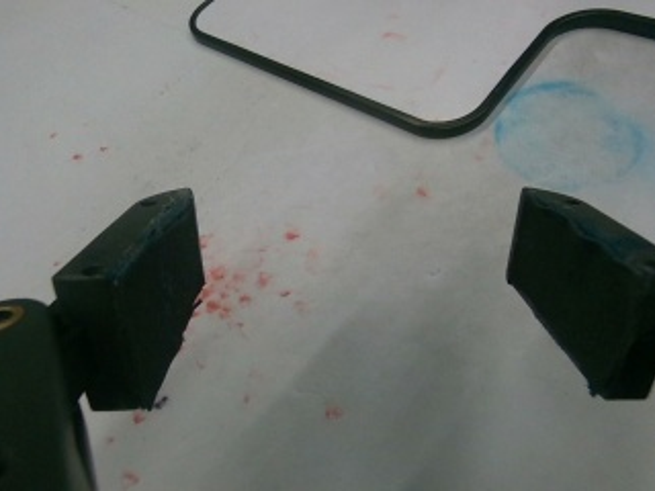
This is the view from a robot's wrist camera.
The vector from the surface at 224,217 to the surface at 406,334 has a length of 7.6 centimetres.
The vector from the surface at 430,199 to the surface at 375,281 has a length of 3.4 centimetres.
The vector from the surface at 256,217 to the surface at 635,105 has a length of 13.4 centimetres.
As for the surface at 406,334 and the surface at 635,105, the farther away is the surface at 635,105.
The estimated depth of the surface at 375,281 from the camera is 13.4 centimetres.
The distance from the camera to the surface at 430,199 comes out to 14.5 centimetres.
